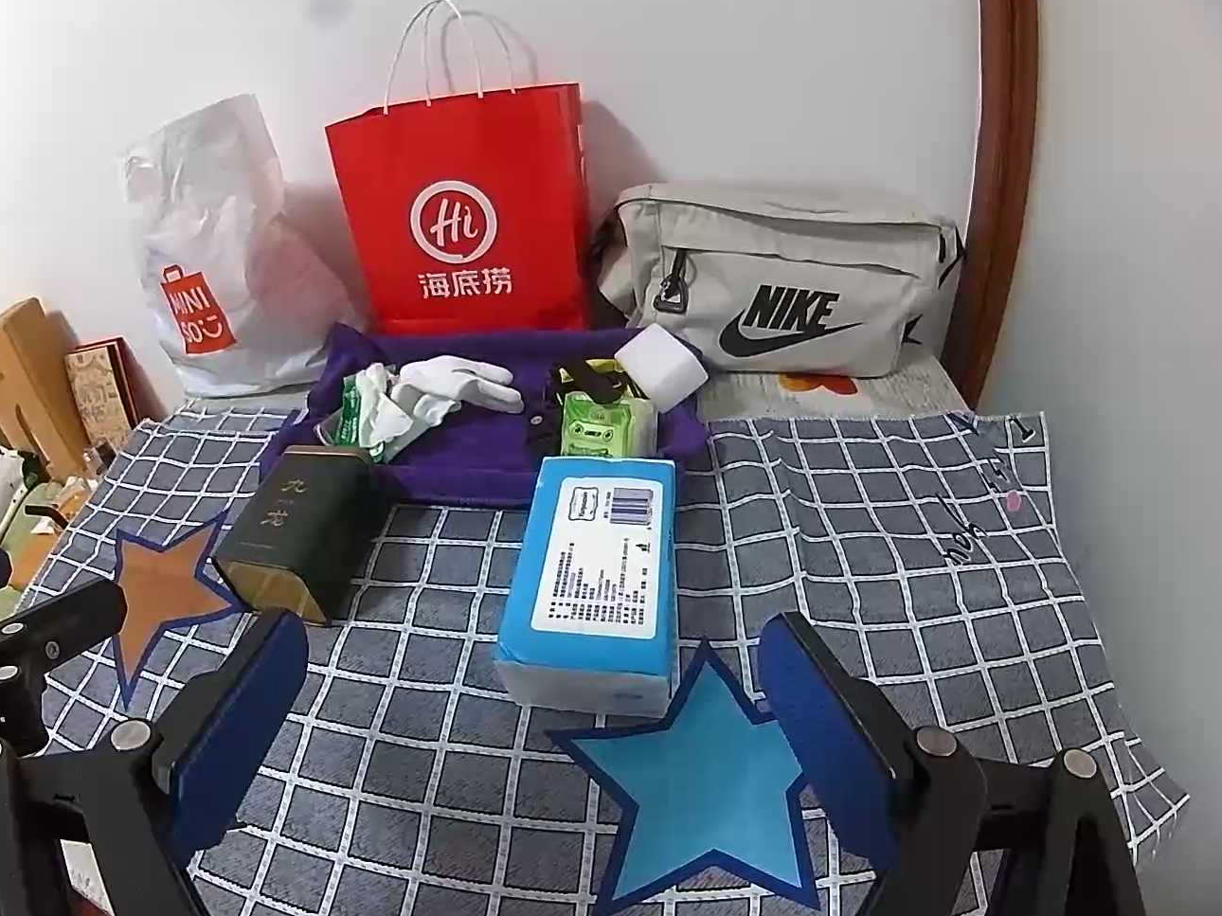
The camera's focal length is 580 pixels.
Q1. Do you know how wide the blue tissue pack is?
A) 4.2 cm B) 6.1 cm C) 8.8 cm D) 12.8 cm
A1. C)

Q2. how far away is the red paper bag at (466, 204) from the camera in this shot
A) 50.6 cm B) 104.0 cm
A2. A)

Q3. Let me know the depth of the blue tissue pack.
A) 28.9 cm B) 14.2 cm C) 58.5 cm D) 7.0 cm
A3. A)

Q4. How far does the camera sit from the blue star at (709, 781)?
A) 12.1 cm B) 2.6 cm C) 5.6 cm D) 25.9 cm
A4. D)

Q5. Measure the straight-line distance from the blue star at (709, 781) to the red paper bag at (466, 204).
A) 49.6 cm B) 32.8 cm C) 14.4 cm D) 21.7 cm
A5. A)

